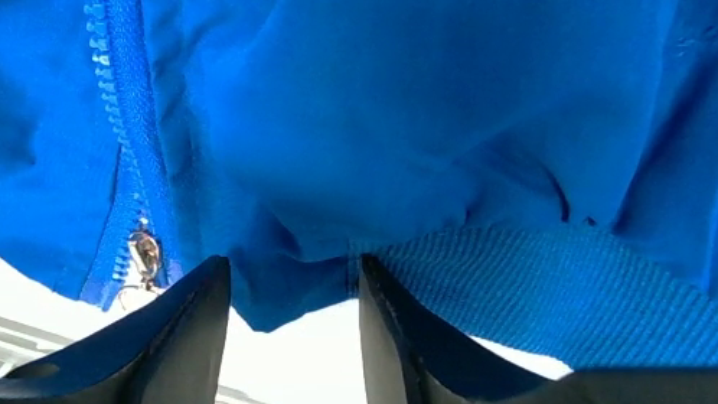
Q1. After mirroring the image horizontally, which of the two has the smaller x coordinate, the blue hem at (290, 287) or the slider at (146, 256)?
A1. the blue hem

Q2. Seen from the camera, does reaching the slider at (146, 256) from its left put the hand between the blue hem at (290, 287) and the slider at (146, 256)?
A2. no

